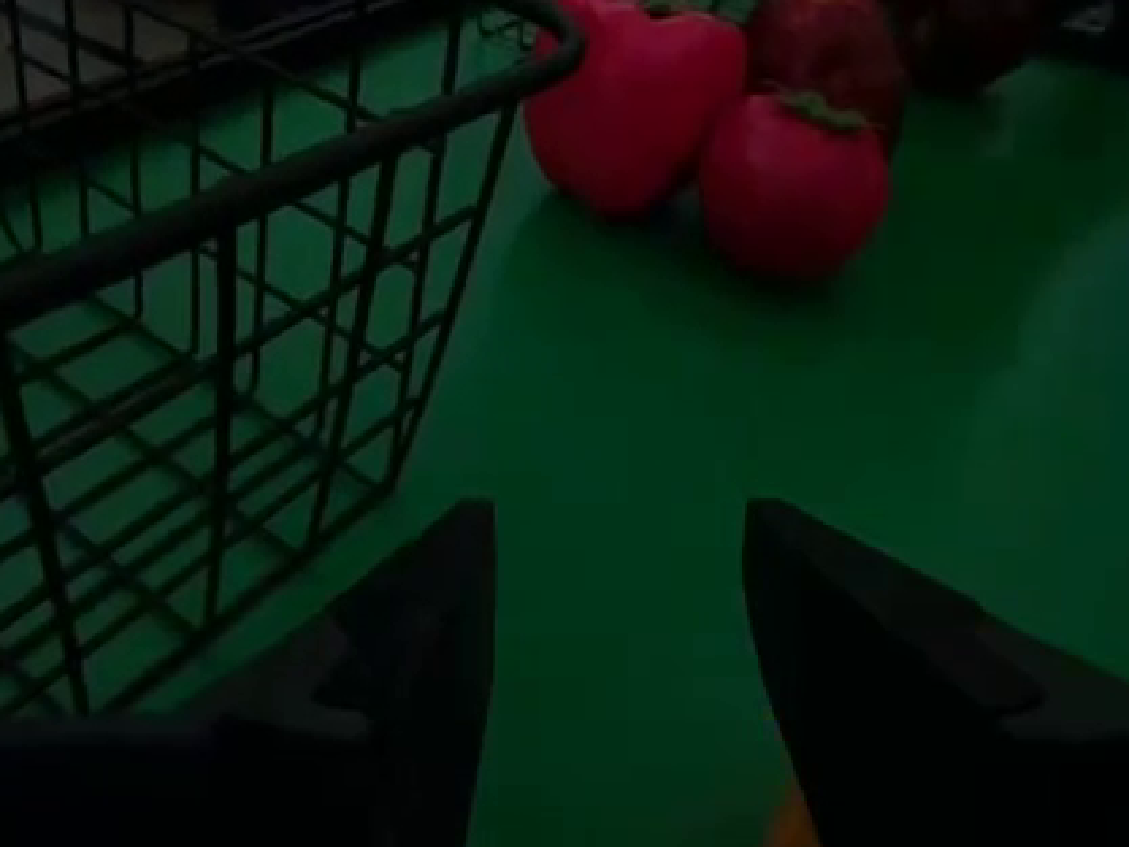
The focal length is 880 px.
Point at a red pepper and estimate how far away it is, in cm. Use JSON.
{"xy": [615, 125], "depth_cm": 30.8}
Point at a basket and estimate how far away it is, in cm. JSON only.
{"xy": [50, 407], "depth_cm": 23.6}
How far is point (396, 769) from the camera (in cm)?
6.2
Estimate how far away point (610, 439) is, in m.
0.253
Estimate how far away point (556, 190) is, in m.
0.360
